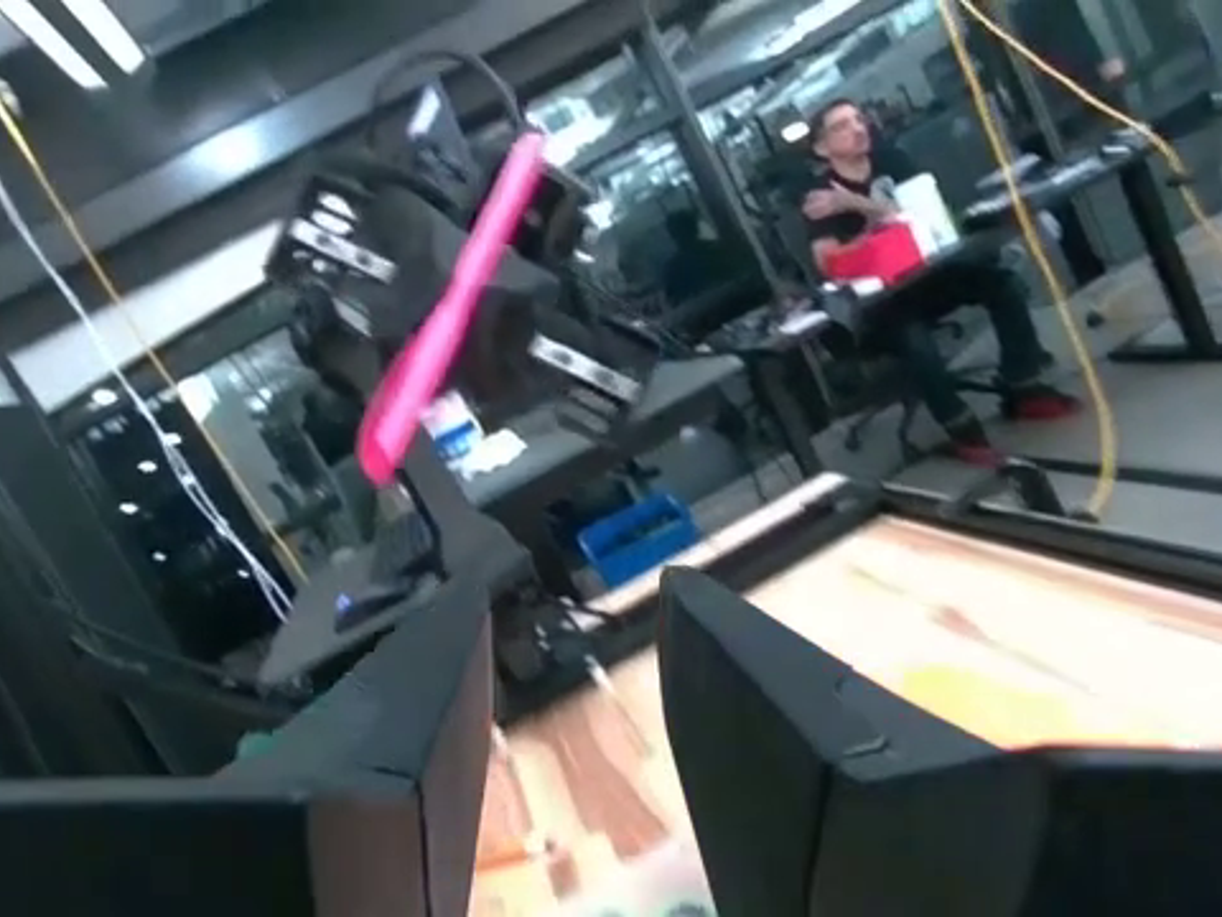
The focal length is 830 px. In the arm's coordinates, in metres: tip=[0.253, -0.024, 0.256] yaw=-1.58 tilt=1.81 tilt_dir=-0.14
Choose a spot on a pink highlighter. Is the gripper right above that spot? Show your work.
Pink highlighter: at (454, 291)
Spot straight below the gripper: below the picture
Gap right in the picture ≈ 0.007 m
Gap up in the picture ≈ 0.220 m
Picture right, in the arm's axes = (cos(yaw), sin(yaw)) = (cos(-1.58), sin(-1.58)) = (-0.009, -1.000)
Picture up, in the arm's axes = (-sin(yaw), cos(yaw)) = (1.000, -0.009)
Move = gap right × picture right + gap up × picture up = 0.007 × (-0.009, -1.000) + 0.220 × (1.000, -0.009) = (0.220, -0.009) m
Target = tip + move = (0.253, -0.024) + (0.220, -0.009) = (0.473, -0.033) m
Distance to move = √(0.220² + (-0.009)²) = 0.220 m
Lined up (within 0.02 m)? 0.220 ≥ 0.02, so no
